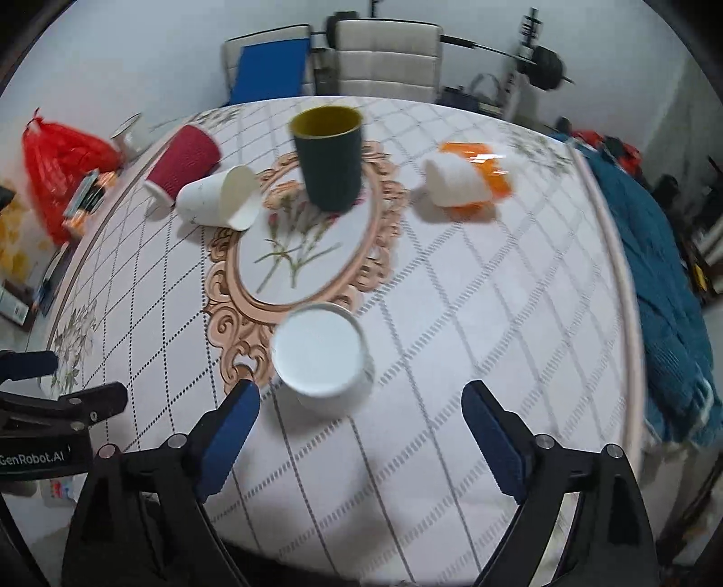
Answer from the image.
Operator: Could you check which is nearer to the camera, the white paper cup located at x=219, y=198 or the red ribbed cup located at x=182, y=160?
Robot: the white paper cup
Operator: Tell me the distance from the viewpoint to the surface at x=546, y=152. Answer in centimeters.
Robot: 37.6 centimeters
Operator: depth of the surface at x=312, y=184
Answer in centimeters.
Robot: 27.3 centimeters
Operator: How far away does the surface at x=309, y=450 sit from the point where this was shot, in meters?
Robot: 0.207 meters
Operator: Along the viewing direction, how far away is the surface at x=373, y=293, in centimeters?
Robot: 26.4 centimeters
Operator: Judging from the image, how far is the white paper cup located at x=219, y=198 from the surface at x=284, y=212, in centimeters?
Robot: 8.6 centimeters
